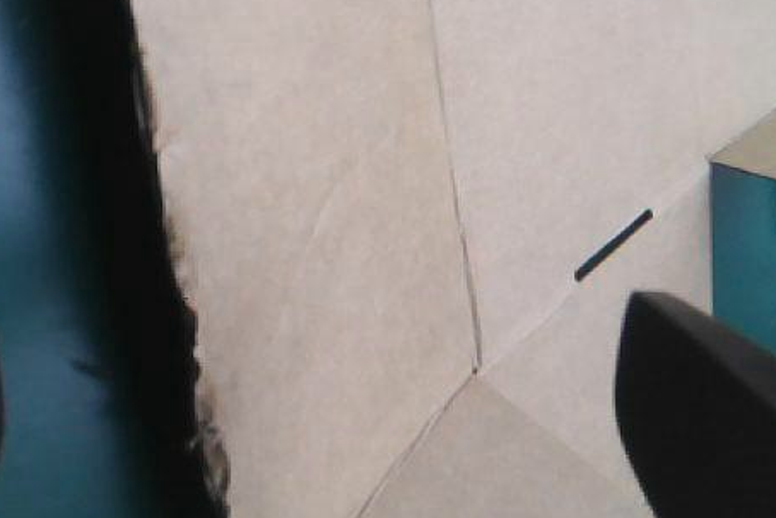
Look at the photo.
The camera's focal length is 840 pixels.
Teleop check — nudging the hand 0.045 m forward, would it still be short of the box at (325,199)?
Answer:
yes
